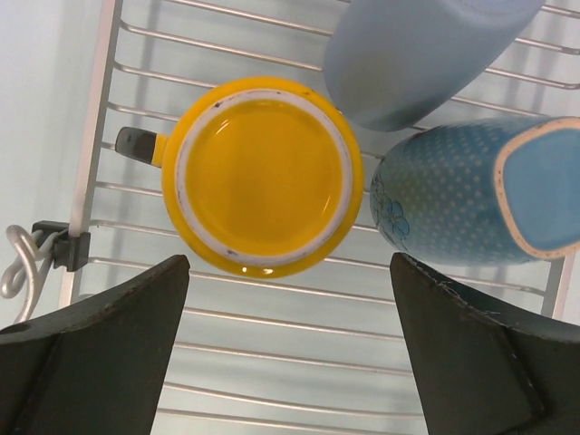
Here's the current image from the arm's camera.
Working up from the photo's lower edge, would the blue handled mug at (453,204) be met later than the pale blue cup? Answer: No.
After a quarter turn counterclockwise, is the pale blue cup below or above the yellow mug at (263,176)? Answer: Above.
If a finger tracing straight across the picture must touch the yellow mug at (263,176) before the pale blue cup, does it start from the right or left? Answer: Left.
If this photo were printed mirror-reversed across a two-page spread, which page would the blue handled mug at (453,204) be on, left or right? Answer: Left.
